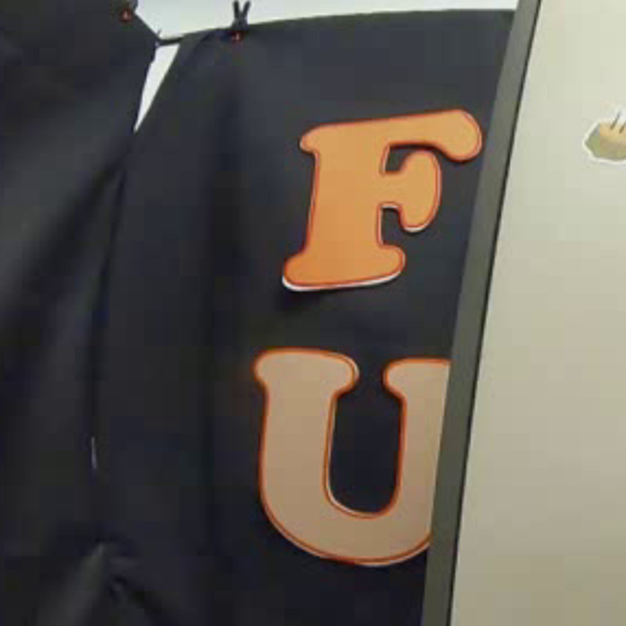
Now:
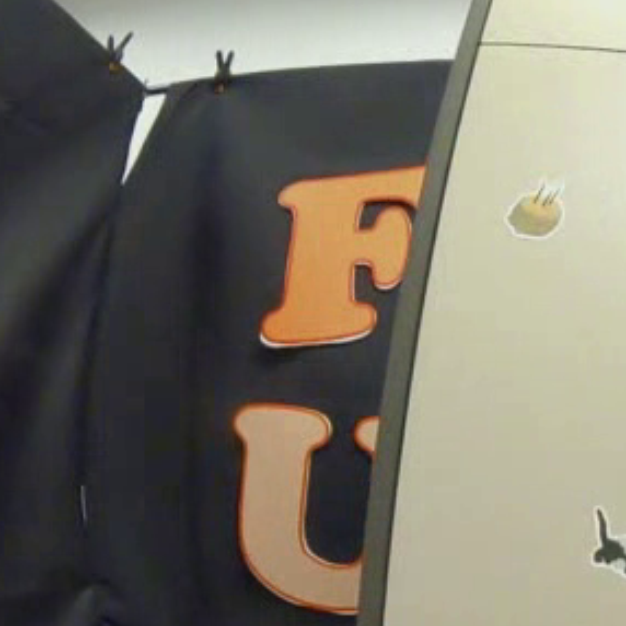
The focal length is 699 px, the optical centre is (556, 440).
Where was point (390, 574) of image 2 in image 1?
[464, 510]
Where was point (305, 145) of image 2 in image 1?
[327, 91]
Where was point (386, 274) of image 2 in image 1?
[415, 216]
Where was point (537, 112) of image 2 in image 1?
[609, 45]
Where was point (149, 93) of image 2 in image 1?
[163, 42]
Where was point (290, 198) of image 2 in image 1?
[312, 142]
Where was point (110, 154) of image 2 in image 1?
[123, 101]
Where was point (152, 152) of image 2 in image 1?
[166, 99]
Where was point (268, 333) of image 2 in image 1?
[291, 277]
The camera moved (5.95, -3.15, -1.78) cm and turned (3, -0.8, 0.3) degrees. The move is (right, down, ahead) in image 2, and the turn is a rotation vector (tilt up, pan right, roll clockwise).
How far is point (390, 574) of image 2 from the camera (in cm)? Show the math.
Match in image 1: (464, 510)
Lens distortion: too large to triangulate
Estimated depth ≈ 45.7 cm
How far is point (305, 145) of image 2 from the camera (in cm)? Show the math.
Match in image 1: (327, 91)
Lens distortion: too large to triangulate
Estimated depth ≈ 102.4 cm
